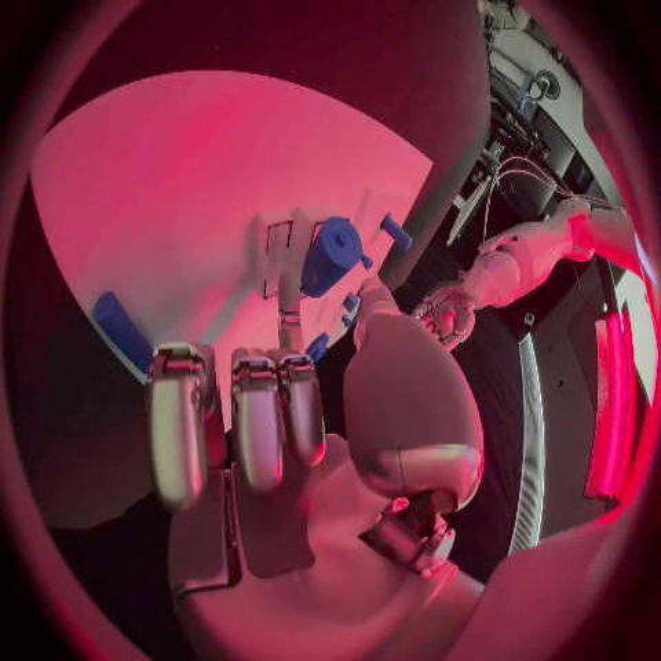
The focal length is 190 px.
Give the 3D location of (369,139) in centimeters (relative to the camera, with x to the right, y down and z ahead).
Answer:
(3.7, -12.9, 12.4)

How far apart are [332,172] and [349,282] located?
0.156m

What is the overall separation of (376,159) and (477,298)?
0.941ft

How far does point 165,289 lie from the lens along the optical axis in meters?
0.086

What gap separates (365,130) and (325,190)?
0.054 metres

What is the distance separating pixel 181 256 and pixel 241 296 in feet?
0.199

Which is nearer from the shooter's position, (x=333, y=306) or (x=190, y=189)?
(x=190, y=189)

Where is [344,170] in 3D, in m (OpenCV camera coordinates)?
(0.015, -0.105, 0.131)

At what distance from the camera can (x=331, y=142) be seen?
10.6cm

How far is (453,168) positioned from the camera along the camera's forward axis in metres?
0.306

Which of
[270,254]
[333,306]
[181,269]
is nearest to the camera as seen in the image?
[181,269]

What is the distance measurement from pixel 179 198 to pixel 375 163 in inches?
6.44

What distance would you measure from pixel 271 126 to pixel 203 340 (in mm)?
135

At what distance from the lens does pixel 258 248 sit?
0.407 feet

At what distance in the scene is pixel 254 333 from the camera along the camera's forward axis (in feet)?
0.602

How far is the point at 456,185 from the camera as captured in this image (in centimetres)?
40.6

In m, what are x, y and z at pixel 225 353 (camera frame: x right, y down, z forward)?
(-0.099, 0.019, 0.165)

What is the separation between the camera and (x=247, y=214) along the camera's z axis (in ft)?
0.332

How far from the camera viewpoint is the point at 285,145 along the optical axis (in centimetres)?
8.8

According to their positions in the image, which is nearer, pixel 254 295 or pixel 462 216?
pixel 254 295

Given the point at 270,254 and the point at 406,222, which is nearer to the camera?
the point at 270,254

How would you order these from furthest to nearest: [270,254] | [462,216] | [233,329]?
[462,216] → [233,329] → [270,254]

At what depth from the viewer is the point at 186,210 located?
72 millimetres
